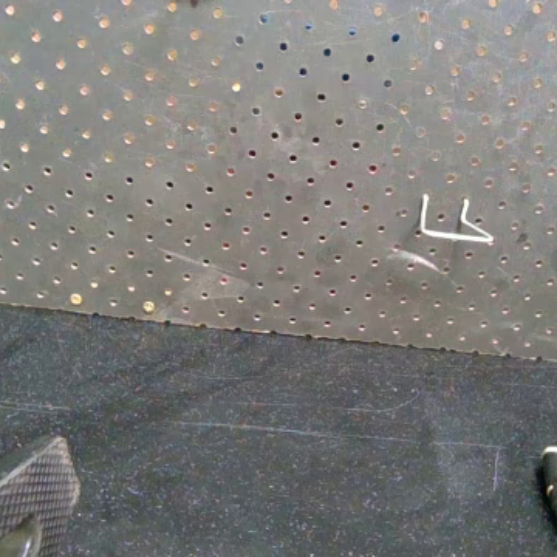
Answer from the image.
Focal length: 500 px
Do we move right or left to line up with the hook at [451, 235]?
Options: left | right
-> right
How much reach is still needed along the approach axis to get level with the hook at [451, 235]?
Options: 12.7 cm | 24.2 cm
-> 24.2 cm
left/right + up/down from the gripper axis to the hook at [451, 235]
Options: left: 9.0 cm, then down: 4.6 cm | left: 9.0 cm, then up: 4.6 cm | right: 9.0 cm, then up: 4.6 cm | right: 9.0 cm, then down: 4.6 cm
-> right: 9.0 cm, then down: 4.6 cm
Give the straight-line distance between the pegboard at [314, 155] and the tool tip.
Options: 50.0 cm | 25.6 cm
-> 25.6 cm
